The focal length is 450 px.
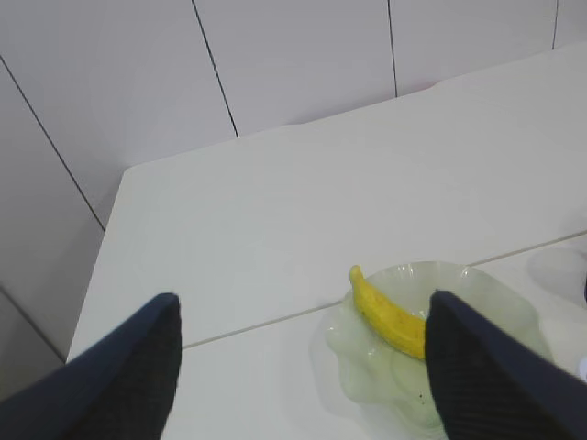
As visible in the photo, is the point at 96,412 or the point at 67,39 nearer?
the point at 96,412

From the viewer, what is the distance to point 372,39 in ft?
3.338

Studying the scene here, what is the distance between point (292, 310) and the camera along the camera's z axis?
0.615m

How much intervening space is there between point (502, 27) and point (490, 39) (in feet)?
0.111

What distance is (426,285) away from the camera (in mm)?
553

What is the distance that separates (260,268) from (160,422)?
598mm

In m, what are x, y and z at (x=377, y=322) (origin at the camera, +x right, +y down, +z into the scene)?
(0.095, 0.134, 0.518)

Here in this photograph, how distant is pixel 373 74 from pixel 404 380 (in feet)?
2.498

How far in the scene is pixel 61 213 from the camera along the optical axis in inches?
45.30

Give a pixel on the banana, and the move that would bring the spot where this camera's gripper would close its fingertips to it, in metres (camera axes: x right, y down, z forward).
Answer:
(390, 316), offset (0.108, 0.096, 0.397)

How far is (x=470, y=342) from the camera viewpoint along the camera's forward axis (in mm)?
93

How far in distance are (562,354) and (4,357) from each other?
1.316 m

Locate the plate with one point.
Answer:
(477,285)

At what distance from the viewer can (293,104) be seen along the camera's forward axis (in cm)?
108.2

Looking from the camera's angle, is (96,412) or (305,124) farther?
(305,124)

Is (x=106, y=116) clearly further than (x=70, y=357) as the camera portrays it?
Yes

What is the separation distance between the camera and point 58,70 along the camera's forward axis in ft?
3.141

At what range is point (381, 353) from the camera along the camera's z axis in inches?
20.64

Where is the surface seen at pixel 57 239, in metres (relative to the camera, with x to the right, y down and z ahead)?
(-0.621, 0.091, 1.192)
